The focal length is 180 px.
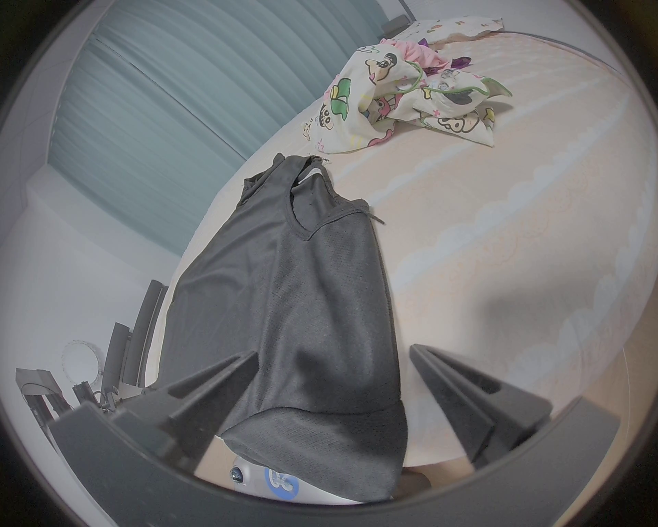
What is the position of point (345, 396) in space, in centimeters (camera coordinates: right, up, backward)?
(0.8, -6.7, -7.7)

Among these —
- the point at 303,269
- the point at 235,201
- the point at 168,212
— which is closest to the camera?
the point at 303,269

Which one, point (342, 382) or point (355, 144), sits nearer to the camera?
point (342, 382)

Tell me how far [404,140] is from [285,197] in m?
0.168

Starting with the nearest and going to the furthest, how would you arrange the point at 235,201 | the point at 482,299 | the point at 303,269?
the point at 482,299, the point at 303,269, the point at 235,201

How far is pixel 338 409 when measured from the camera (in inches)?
2.93

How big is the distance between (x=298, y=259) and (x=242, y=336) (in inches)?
3.60

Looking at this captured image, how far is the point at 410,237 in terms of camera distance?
0.356ft

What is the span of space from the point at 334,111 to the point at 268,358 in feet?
0.865

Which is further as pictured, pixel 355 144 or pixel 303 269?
pixel 355 144

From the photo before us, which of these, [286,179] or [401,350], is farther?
[286,179]

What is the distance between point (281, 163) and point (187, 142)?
1.630m

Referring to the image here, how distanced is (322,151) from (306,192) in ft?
0.338

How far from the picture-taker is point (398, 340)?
0.275 ft

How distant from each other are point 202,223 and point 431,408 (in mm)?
1213

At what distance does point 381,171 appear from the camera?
0.525 ft

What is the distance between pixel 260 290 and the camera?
0.555 feet

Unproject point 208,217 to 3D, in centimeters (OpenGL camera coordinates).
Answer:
(-61.5, 23.4, -79.2)

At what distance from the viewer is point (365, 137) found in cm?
18.3

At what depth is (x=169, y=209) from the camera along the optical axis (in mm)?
1531

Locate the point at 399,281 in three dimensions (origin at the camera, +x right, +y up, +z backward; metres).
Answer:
(0.041, -0.010, -0.099)

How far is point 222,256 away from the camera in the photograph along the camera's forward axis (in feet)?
0.973

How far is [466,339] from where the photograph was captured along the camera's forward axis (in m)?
0.065
